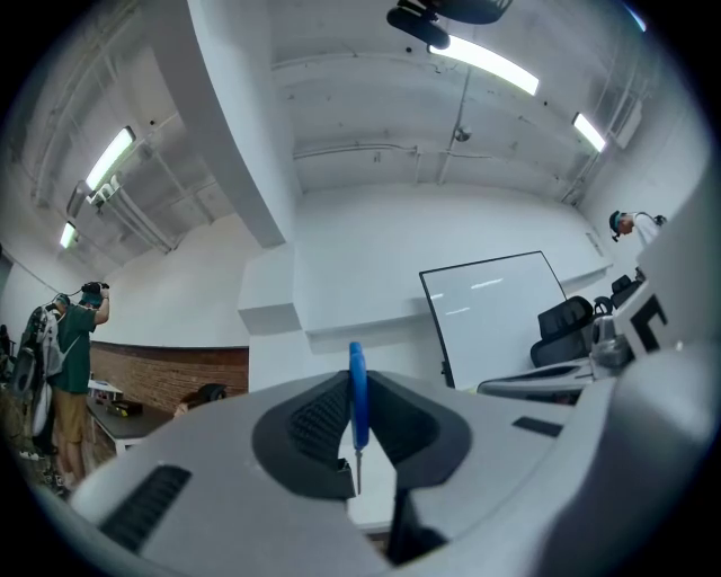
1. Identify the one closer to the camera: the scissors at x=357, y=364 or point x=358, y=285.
scissors at x=357, y=364
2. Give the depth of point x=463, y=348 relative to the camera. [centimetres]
84.7
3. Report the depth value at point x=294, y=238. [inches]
55.0
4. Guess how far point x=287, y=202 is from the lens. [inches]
51.6
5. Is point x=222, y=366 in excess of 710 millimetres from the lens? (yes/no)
yes
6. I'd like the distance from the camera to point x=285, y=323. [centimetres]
104.0
